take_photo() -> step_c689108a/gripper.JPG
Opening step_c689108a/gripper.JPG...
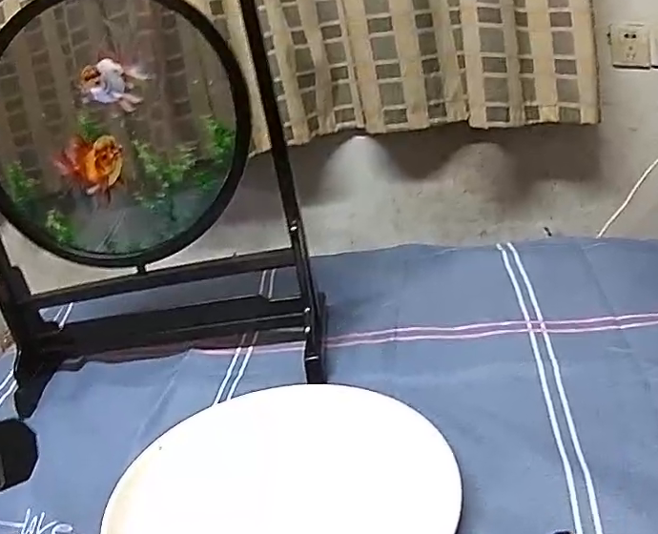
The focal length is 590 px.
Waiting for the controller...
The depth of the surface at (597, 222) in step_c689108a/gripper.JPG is 1177 millimetres.
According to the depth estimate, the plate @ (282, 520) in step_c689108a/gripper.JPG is 393 millimetres from the camera.
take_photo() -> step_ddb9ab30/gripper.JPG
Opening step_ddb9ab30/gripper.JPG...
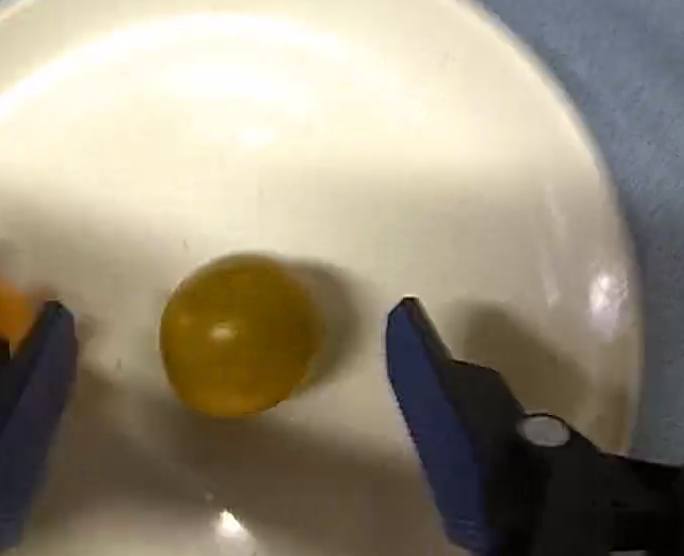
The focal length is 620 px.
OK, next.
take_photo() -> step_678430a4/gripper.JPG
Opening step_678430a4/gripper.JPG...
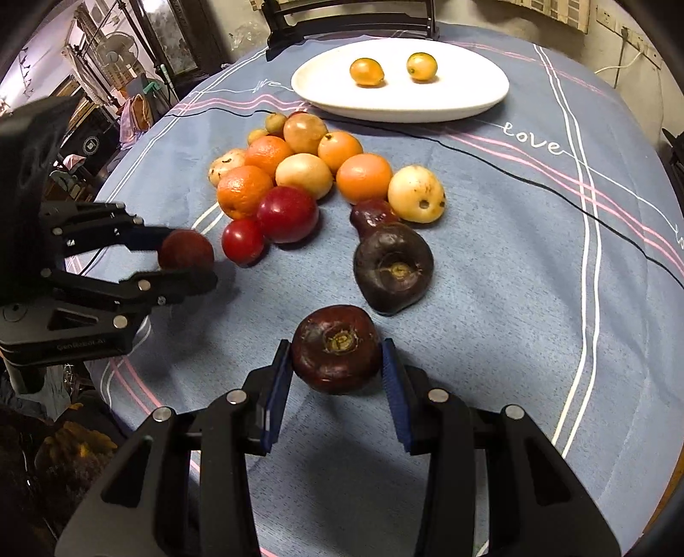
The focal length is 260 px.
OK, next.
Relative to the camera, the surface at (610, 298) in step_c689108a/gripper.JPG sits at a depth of 570 millimetres.
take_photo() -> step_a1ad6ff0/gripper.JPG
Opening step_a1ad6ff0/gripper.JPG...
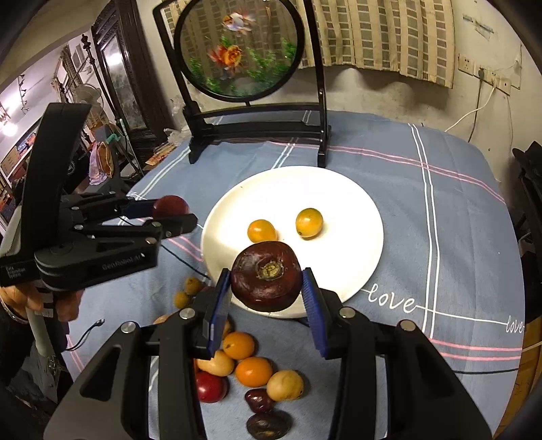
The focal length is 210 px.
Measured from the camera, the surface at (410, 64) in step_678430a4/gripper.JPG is 221 millimetres away.
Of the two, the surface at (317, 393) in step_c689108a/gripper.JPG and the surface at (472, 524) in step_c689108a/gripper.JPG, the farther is the surface at (317, 393) in step_c689108a/gripper.JPG.
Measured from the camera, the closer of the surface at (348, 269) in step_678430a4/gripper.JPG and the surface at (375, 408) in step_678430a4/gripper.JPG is the surface at (375, 408) in step_678430a4/gripper.JPG.
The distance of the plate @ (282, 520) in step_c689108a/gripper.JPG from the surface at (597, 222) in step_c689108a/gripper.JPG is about 1037 millimetres.
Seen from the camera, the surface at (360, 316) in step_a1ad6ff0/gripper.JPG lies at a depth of 70 millimetres.
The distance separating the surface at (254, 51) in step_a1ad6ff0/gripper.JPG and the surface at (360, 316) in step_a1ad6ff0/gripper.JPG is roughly 457 millimetres.
